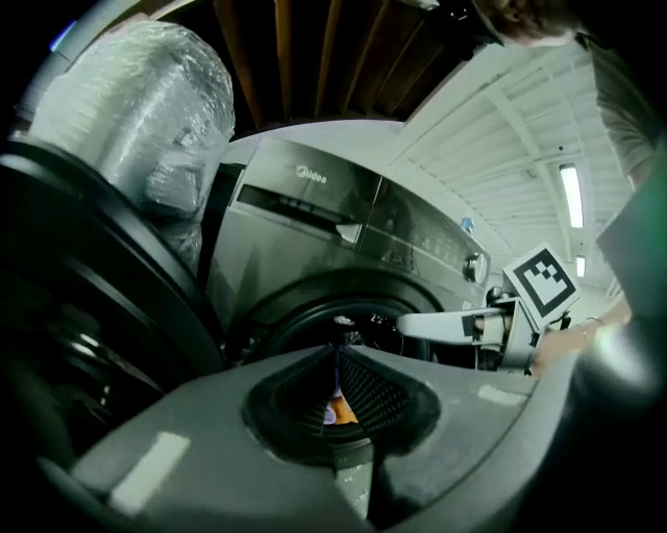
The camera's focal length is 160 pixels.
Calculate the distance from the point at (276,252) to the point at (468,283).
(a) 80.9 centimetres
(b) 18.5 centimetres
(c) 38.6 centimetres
(c) 38.6 centimetres

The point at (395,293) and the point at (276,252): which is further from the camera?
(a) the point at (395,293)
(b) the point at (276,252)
(a) the point at (395,293)

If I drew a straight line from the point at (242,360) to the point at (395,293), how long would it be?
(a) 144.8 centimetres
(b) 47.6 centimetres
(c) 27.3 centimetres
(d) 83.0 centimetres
(c) 27.3 centimetres

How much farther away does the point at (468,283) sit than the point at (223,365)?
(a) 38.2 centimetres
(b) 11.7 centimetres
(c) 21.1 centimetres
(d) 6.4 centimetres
(b) 11.7 centimetres

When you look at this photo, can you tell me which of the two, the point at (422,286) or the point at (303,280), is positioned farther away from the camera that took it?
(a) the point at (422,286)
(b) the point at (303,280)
(a) the point at (422,286)

